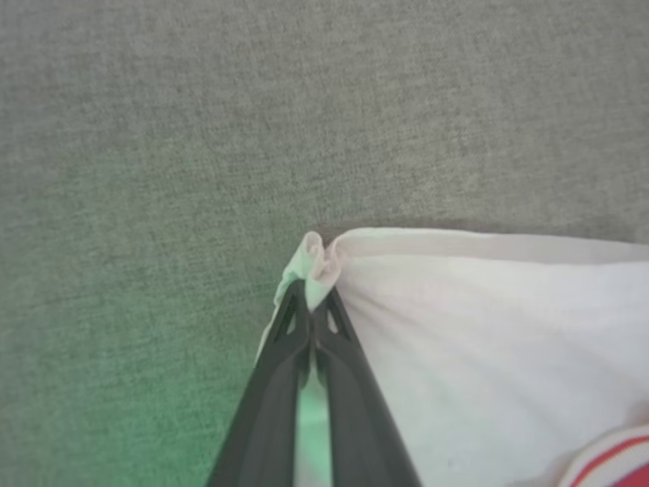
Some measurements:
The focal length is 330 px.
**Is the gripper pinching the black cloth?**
The cloth held between the gripper's jaws is white, not black.

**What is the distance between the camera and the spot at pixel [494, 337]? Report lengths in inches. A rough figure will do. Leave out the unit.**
4

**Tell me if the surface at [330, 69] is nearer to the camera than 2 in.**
No.

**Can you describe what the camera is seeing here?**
Dark gripper jaws are pinching a gathered bit of thin white fabric over a grey, woven-looking surface. A green glow tints the lower left, and part of a rounded red and white item shows in the bottom right corner.

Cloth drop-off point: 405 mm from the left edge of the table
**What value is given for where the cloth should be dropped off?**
The cloth drop-off point is given as 405 mm from the left edge of the table.

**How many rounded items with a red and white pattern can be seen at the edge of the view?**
Just one.

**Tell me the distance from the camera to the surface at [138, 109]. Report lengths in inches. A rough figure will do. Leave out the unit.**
4

